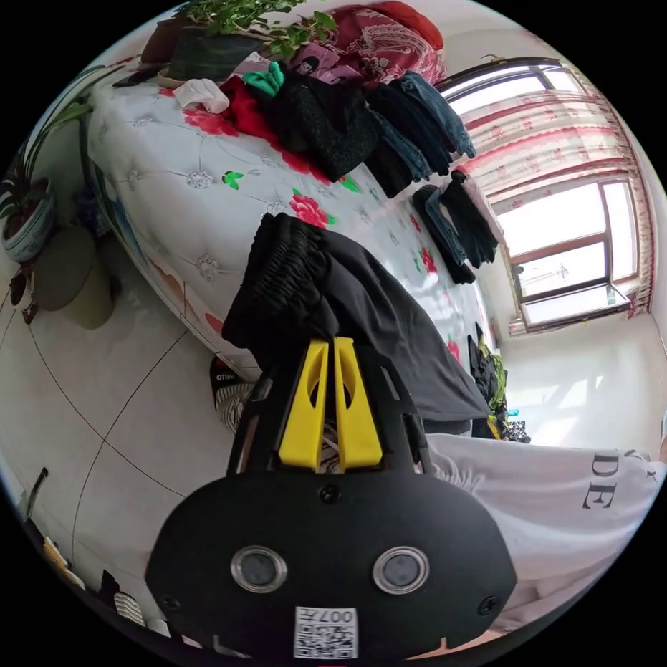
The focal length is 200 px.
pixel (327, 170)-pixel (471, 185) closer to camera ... Pixel (327, 170)
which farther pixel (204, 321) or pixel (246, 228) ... Pixel (204, 321)
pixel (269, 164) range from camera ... 28 centimetres
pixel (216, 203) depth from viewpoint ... 20 centimetres
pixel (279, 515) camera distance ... 4 centimetres
